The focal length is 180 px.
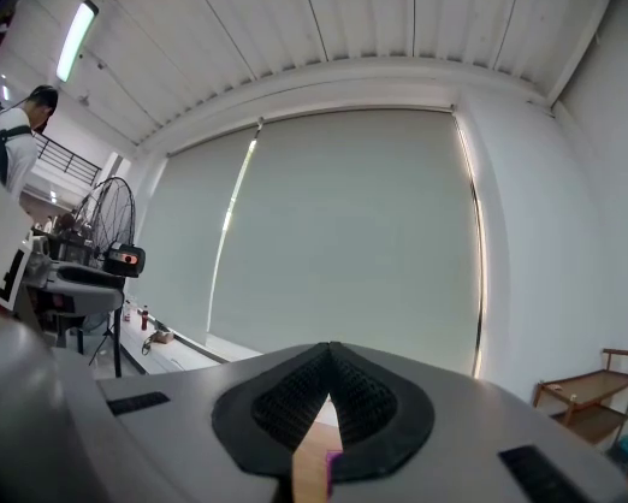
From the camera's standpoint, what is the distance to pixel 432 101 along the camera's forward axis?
3.542 ft

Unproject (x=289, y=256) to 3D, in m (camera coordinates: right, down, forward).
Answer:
(-0.158, 0.034, 1.160)

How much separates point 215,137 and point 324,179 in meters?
1.636

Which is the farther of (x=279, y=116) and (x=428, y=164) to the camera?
(x=279, y=116)

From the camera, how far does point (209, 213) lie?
1518 millimetres

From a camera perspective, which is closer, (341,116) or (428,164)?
(428,164)

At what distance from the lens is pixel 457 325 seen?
77.0cm

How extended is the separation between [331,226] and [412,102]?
4.243 feet

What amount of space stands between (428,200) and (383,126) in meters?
0.722

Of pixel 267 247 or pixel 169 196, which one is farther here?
pixel 169 196

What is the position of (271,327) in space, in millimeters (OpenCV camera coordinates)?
(-273, 476, 1085)

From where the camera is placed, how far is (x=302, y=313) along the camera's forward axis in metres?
1.046

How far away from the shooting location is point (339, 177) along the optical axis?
119.4 centimetres

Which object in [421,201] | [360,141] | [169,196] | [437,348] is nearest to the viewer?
[437,348]

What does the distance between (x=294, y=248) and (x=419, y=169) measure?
986mm

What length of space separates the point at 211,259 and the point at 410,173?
1.598 meters

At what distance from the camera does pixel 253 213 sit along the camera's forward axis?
1344 millimetres

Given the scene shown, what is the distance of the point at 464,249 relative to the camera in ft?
2.778

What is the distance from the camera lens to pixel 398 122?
1180mm

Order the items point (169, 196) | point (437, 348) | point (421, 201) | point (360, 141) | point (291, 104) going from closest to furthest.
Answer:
point (437, 348)
point (421, 201)
point (360, 141)
point (291, 104)
point (169, 196)

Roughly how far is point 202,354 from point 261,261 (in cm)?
95.1

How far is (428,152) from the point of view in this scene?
3.438 feet

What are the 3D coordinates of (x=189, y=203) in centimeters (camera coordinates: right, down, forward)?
(-127.9, -48.7, 167.5)
